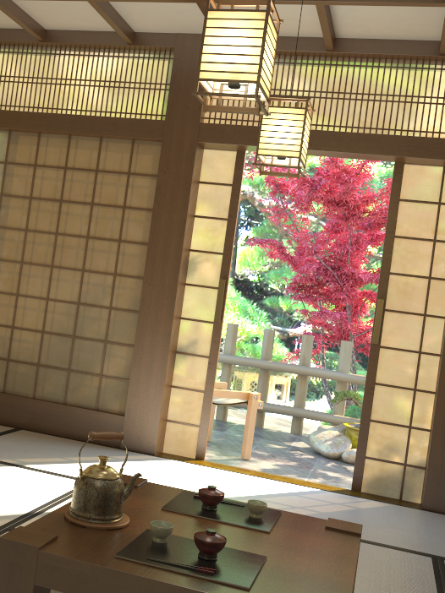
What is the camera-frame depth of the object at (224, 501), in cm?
293.7
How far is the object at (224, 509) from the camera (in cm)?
281.7
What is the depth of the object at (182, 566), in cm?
216.7
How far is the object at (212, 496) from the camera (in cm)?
280.4
